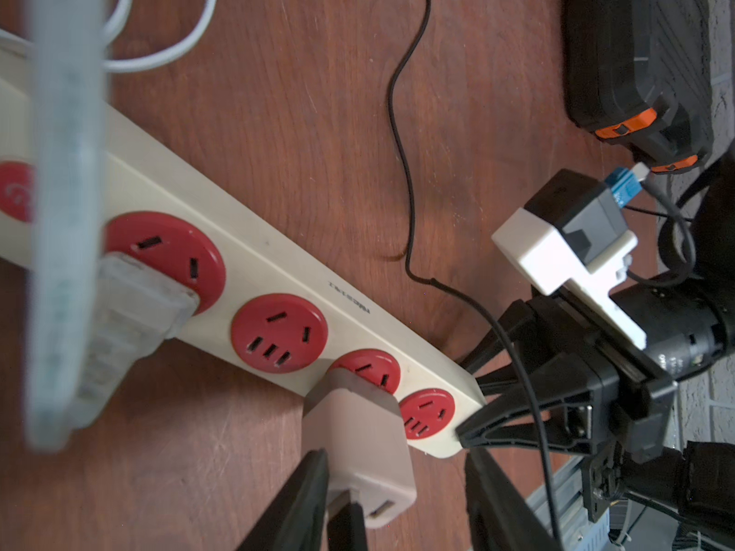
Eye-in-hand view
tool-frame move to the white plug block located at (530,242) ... Right 6.2 cm, up 3.8 cm, forward 7.6 cm
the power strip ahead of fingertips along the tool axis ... 2.8 cm
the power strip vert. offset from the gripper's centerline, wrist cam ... Up 7.2 cm
